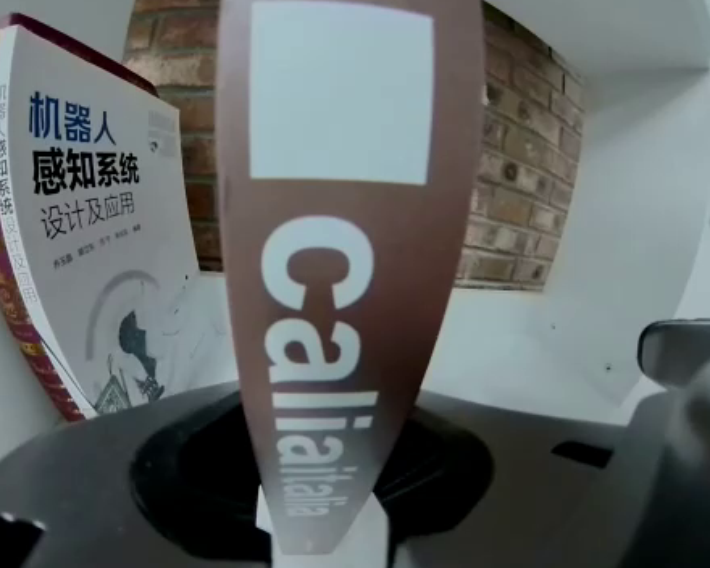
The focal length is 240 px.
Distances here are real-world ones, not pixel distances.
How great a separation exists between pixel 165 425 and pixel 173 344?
0.556 ft

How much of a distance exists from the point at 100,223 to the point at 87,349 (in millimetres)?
72

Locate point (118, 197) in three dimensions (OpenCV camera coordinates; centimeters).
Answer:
(-14.6, -5.2, 10.2)

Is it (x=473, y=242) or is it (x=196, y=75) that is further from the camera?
(x=473, y=242)

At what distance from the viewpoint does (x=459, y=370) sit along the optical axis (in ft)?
0.95

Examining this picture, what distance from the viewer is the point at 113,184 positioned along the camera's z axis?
9.6 cm

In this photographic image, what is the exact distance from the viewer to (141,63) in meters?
0.17

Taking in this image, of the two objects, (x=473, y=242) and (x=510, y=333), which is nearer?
(x=510, y=333)

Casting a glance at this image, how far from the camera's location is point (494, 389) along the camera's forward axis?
27.1 centimetres

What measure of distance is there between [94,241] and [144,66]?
1.004ft

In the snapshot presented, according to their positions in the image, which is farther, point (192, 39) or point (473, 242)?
point (473, 242)

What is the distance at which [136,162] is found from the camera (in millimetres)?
115

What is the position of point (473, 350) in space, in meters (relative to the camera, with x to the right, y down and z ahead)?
(0.160, 0.091, 0.323)

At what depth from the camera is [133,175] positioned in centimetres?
11.4

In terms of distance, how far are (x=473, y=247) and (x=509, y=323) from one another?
145 millimetres

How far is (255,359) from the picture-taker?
4.9 centimetres

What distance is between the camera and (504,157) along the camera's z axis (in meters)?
0.38

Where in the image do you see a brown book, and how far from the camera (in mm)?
(338, 244), 42 mm
